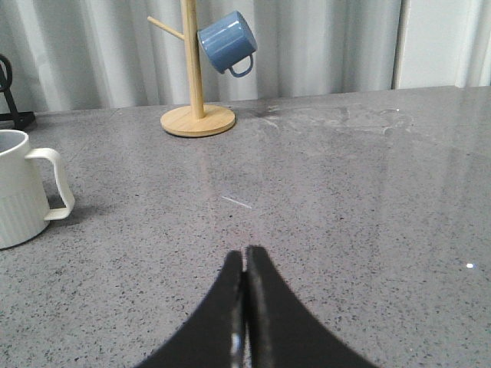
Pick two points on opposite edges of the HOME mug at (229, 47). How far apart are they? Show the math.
Physical span: about 7.8 cm
Edges: (209, 60), (252, 35)
Span in the image = sqrt((252 - 209)^2 + (60 - 35)^2) = 50 px
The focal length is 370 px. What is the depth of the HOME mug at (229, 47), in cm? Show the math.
Distance = focal length * physical span / span in the image = 370 * 7.8 / 50 = 57.7 cm
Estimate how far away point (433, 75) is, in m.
0.755
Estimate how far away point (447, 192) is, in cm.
40.4
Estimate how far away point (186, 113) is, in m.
0.658
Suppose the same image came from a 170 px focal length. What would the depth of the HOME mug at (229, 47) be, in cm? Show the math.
Distance = focal length * physical span / span in the image = 170 * 7.8 / 50 = 26.5 cm
